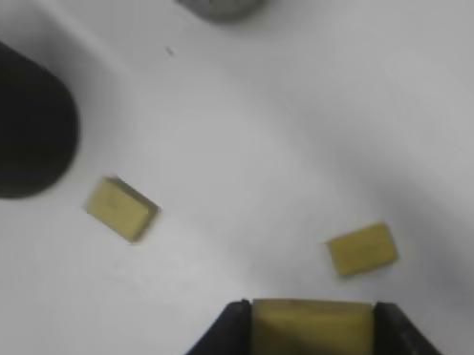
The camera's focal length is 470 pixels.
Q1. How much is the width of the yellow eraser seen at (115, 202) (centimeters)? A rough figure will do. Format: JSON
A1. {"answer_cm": 3}

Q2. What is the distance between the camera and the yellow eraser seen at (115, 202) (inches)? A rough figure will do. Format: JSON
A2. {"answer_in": 10}

